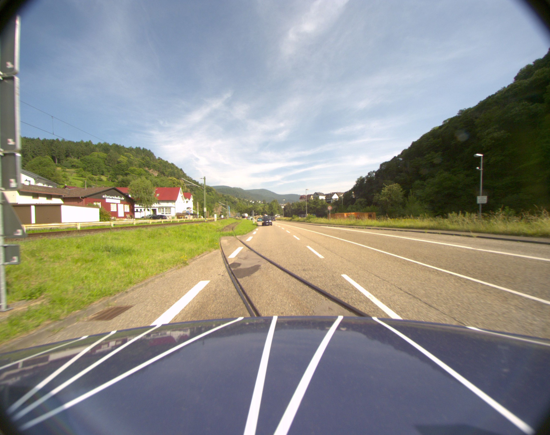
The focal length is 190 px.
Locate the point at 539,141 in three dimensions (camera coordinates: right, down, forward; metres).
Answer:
(83.06, -24.52, 60.86)

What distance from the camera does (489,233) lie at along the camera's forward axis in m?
10.6

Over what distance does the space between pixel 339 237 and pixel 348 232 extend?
4408 mm

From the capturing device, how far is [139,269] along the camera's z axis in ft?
19.5

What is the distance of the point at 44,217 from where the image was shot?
23067mm

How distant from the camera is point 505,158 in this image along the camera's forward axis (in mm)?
67153

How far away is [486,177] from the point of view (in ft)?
249

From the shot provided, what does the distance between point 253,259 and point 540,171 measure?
10046cm

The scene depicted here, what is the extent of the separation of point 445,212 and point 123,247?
99.5 meters

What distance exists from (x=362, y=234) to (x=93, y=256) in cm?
1502

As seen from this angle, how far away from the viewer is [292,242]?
12627 millimetres

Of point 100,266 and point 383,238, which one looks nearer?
point 100,266

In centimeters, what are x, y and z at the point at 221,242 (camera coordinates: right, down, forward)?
(-394, 168, 1403)

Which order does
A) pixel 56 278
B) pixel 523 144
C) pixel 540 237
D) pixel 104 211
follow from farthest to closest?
pixel 523 144, pixel 104 211, pixel 540 237, pixel 56 278

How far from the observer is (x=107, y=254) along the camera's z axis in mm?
6639

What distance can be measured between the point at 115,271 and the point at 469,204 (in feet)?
347

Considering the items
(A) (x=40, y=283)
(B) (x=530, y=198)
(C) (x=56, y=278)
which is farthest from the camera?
(B) (x=530, y=198)

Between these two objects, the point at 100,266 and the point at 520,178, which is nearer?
the point at 100,266

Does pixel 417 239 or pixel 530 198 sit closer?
pixel 417 239

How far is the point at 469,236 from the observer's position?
1031 cm

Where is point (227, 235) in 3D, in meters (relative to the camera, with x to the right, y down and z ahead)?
(-4.62, 1.55, 18.41)

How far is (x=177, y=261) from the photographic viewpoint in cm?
711

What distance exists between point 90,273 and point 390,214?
45.1 metres
